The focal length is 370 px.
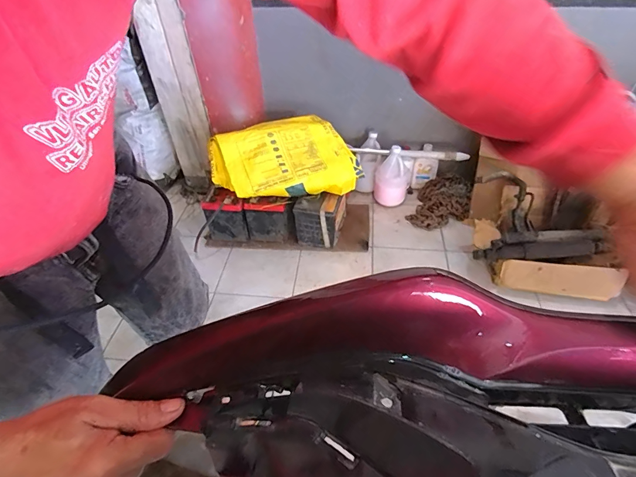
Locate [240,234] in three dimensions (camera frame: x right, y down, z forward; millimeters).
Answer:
(-325, -18, 1550)

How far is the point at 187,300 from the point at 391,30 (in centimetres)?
65.9

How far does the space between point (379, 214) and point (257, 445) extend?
150.3 cm

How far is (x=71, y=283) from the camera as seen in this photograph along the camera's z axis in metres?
0.551

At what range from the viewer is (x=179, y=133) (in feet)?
5.464

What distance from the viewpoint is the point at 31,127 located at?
24.4 centimetres

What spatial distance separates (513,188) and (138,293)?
132.1cm

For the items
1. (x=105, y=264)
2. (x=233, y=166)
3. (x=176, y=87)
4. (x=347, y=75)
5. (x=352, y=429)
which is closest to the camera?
(x=352, y=429)

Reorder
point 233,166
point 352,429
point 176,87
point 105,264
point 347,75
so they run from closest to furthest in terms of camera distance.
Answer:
point 352,429
point 105,264
point 233,166
point 176,87
point 347,75

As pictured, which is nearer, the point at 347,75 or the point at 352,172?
the point at 352,172

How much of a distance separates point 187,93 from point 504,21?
1489 mm

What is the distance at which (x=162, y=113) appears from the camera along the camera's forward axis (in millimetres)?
1648

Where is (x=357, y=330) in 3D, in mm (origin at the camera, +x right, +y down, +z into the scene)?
(32, 76, 305)

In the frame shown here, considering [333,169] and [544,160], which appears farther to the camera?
[333,169]

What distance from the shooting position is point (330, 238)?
4.946 ft

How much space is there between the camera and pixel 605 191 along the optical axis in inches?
10.36

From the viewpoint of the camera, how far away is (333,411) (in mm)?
252

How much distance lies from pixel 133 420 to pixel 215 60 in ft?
4.827

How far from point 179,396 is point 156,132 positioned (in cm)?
164.7

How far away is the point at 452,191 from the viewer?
167.8 centimetres

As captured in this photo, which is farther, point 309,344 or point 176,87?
point 176,87

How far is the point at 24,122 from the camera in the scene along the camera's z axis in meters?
0.236

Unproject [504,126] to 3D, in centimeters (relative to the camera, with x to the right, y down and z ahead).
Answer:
(14.5, -8.7, 28.8)
